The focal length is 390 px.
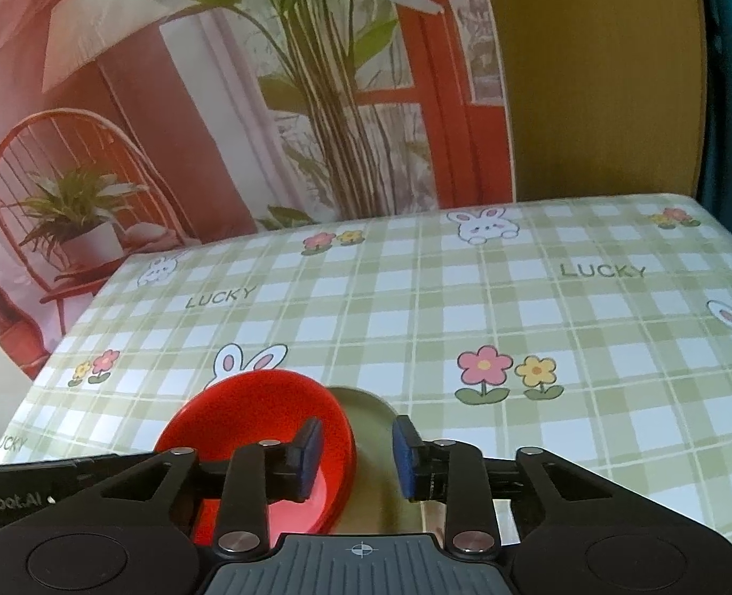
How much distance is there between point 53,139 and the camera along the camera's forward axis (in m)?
0.46

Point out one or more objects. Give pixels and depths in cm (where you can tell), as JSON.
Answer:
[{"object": "green plate", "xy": [371, 412]}, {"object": "bowls", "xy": [248, 428], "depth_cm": 19.9}, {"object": "plates", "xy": [371, 439]}]

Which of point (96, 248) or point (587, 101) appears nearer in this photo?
point (587, 101)

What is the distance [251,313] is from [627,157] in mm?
542

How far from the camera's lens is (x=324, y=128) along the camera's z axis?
492mm

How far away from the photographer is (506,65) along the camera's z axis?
1.327ft

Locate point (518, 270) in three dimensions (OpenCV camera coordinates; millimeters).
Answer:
(149, -28, 370)

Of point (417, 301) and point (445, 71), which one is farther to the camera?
point (445, 71)

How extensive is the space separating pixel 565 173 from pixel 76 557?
0.60 m

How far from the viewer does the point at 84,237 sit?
0.61 meters

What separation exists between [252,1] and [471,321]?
1.444 ft

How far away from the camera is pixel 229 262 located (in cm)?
51.3

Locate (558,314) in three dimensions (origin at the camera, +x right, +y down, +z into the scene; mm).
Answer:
(164, 12, 312)

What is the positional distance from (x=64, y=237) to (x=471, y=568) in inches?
32.63

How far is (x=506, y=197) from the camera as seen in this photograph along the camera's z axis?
519 millimetres

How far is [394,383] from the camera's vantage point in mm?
295

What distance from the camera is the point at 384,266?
0.42 metres

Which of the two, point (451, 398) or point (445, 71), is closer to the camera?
point (451, 398)
